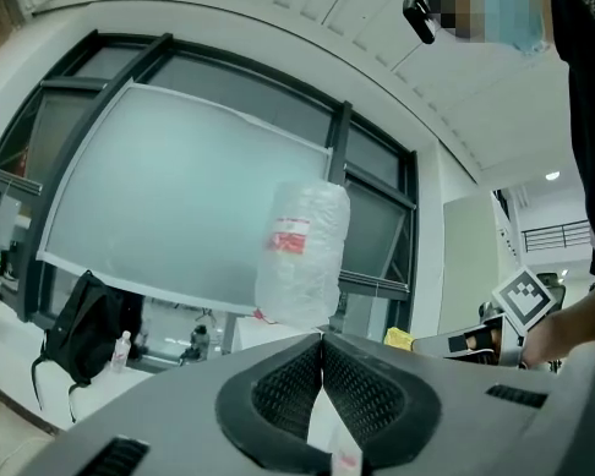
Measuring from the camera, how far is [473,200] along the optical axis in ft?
3.777

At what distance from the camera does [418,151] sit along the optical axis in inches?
74.52

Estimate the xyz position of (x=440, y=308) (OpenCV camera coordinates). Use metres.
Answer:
(1.154, 0.583, 1.182)

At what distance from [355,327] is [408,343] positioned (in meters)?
1.845

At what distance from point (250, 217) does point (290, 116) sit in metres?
1.040

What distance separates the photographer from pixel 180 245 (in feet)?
3.284

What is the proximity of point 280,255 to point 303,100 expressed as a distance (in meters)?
1.759

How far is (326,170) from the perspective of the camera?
142.7 cm

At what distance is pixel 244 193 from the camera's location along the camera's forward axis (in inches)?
46.63

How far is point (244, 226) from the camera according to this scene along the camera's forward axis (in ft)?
3.782

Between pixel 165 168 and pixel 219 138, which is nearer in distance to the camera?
pixel 165 168

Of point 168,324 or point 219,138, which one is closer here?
point 168,324

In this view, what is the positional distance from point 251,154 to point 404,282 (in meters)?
1.687

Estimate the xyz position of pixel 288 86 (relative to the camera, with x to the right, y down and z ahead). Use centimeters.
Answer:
(-12.6, -147.0, 152.2)

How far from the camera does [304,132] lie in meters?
1.535

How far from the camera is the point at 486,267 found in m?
0.935

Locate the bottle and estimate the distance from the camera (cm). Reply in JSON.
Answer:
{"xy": [303, 253], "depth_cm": 52.1}

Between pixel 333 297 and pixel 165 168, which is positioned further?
pixel 165 168
